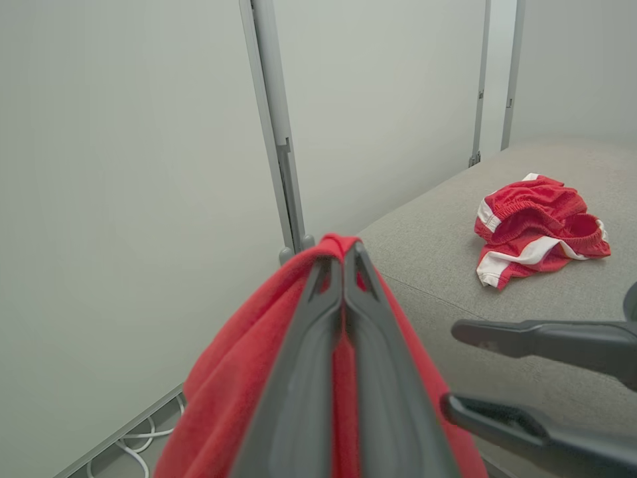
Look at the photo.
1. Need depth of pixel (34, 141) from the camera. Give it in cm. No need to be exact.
45 centimeters
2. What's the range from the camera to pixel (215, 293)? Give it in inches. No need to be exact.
28 inches
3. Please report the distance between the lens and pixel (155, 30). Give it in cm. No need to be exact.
52 centimeters
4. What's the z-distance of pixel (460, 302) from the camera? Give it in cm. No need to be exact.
42 centimeters
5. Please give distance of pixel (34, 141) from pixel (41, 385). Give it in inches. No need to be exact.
15 inches
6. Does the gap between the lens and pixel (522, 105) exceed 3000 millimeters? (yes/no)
no
